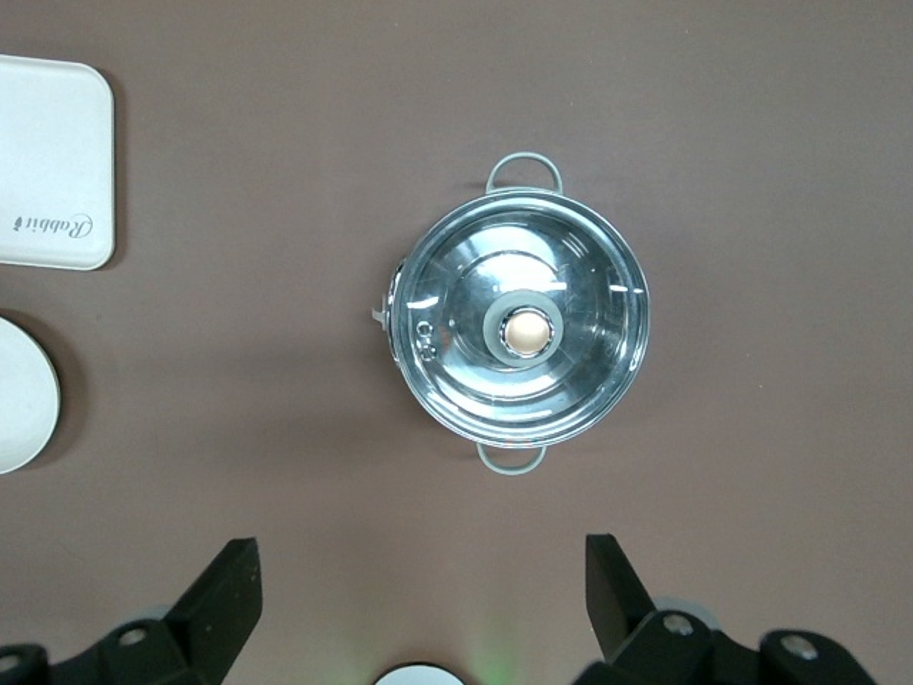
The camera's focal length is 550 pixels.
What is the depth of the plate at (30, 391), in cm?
64.8
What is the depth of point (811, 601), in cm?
69.6
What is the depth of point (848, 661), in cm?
9.3
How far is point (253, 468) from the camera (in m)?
0.66
